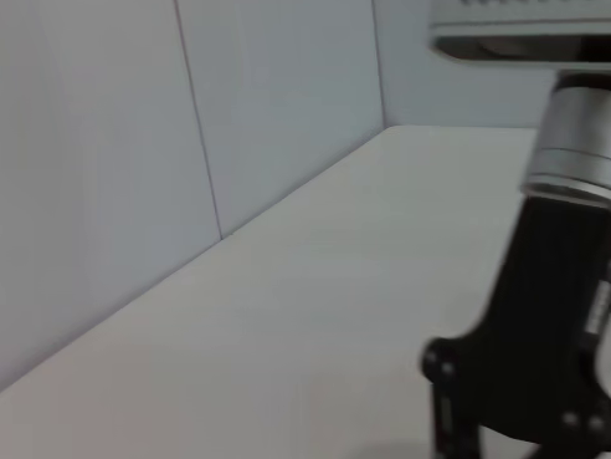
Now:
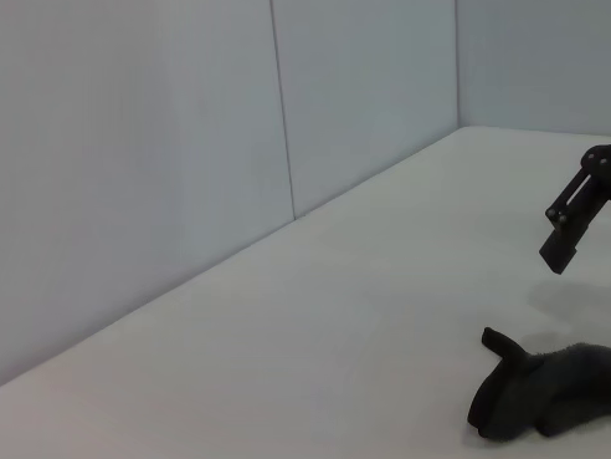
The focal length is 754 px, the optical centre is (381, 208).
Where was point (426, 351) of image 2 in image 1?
[368, 374]
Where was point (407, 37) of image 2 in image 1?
[326, 40]
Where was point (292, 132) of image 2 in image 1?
[211, 148]
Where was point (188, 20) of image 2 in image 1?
[87, 39]
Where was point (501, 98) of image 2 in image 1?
[425, 96]
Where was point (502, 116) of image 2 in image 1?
[427, 114]
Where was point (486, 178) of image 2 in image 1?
[416, 180]
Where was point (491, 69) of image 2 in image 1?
[413, 67]
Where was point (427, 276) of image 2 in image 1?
[364, 291]
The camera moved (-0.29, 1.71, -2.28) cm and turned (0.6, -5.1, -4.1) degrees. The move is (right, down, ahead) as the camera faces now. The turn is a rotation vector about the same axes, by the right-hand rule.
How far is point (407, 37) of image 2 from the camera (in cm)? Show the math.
In image 1: (326, 40)
Lens distortion: small
Without the rotation = (326, 40) rotated by (-0.6, 5.1, 4.1) degrees = (405, 47)
Disparity in y = 47 - 37 = 10 px
Pixels from centre = 47 - 208 = -161 px
Depth = (focal length * move down - pixels from centre * move ahead) / disparity = (754 * 1.71 - (-161) * (-2.28)) / 10 = (1289.34 - 367.08) / 10 = 922.26 / 10 = 92.2 cm
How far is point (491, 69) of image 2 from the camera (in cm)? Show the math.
In image 1: (413, 67)
Lens distortion: small
Without the rotation = (413, 67) rotated by (-0.6, 5.1, 4.1) degrees = (490, 79)
Disparity in y = 79 - 69 = 10 px
Pixels from centre = 79 - 208 = -129 px
Depth = (focal length * move down - pixels from centre * move ahead) / disparity = (754 * 1.71 - (-129) * (-2.28)) / 10 = (1289.34 - 294.12) / 10 = 995.22 / 10 = 99.5 cm
